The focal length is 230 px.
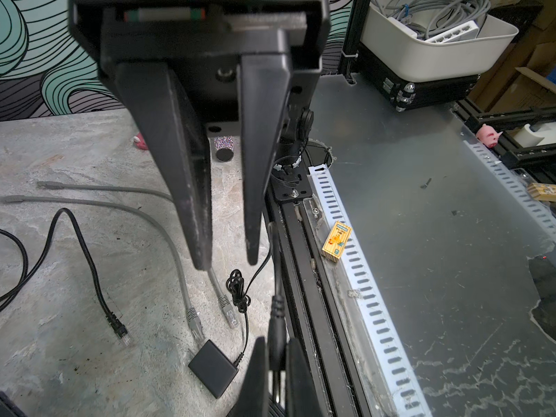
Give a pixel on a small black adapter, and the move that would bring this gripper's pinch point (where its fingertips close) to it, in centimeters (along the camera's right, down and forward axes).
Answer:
(213,368), offset (-7.4, 12.4, 17.7)

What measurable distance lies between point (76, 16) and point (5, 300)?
44.2 centimetres

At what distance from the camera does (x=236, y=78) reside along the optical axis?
100mm

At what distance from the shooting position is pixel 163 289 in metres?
0.34

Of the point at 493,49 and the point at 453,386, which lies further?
the point at 493,49

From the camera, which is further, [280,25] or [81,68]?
[81,68]

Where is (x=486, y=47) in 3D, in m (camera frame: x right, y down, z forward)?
(0.428, -0.309, 0.497)

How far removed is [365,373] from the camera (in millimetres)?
290

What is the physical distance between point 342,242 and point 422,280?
0.13 m

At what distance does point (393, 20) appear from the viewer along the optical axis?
53.1 cm

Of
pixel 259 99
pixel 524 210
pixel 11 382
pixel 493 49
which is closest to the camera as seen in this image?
pixel 259 99

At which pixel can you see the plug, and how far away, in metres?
(277, 313), 0.095 metres

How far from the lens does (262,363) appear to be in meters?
0.08

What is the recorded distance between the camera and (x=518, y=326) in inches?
12.97

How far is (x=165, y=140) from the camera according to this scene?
89mm

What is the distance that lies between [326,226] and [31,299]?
45.3cm

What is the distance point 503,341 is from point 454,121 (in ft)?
1.54

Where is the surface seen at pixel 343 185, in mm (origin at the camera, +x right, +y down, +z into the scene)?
(126, -42, 458)

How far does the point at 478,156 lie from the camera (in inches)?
20.40
